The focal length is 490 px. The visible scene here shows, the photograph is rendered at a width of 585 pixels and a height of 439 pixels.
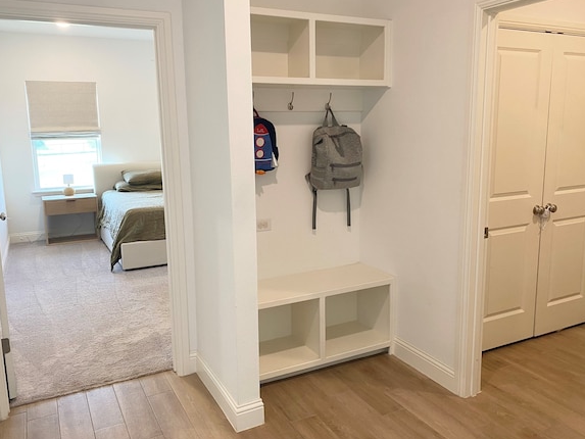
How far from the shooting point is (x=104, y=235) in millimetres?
6126

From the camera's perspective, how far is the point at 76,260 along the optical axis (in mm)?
5478

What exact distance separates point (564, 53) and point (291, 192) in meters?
1.89

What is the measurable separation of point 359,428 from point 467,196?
1234mm

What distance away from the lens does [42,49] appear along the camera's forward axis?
6.29 m

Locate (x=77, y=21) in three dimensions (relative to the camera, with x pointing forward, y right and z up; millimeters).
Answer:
(2388, -1060, 972)

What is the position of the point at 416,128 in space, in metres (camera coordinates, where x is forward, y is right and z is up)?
(2.72, 0.68, 0.51)

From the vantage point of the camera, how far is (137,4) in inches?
97.0

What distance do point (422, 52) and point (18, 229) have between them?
5799 millimetres

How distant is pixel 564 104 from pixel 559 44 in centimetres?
37

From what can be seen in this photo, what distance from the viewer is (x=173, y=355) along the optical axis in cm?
294

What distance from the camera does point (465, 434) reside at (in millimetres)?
2273

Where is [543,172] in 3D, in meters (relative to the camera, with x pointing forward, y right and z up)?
(3.11, 1.59, 0.30)

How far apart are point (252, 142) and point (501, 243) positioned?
1.77m

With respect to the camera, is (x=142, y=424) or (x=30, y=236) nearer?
(x=142, y=424)

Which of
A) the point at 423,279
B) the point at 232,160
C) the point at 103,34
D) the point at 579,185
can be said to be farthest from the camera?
the point at 103,34

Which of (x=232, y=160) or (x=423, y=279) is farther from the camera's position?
(x=423, y=279)

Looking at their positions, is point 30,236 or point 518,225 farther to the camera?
point 30,236

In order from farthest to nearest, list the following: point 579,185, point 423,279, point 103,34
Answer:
1. point 103,34
2. point 579,185
3. point 423,279

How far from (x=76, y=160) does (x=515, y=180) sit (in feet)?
18.9

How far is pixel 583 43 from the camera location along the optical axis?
3114 mm

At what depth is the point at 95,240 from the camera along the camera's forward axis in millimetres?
6471

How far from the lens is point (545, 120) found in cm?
305
